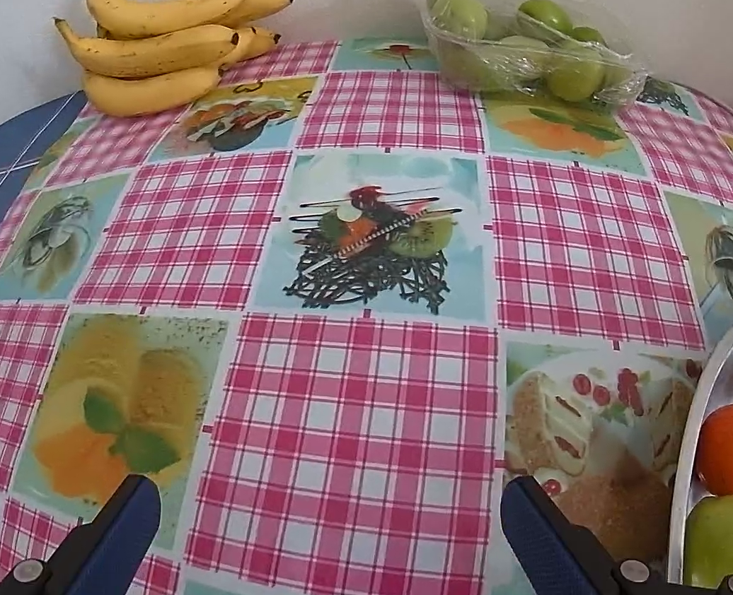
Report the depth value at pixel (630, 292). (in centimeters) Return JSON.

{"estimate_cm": 20.4}

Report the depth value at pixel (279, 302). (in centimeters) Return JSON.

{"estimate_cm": 21.4}

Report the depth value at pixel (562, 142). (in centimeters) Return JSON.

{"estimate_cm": 26.9}

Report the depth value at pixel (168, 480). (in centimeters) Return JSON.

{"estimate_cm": 16.7}

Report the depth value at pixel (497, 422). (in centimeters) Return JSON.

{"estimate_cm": 17.3}

